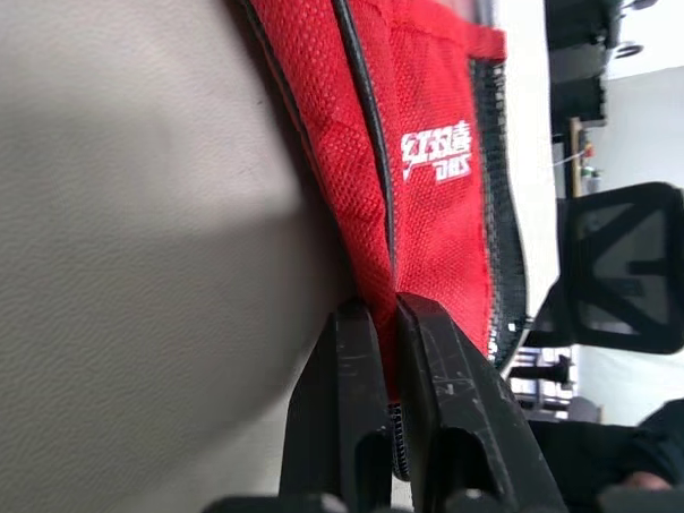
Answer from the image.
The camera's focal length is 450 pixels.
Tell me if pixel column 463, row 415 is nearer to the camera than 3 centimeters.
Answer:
No
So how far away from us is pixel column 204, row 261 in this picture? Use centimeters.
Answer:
8.0
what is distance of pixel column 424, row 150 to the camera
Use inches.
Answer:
4.9
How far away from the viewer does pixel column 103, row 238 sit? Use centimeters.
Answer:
6.6
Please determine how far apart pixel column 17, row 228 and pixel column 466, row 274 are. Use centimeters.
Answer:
11.9
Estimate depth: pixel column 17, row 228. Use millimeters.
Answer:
58
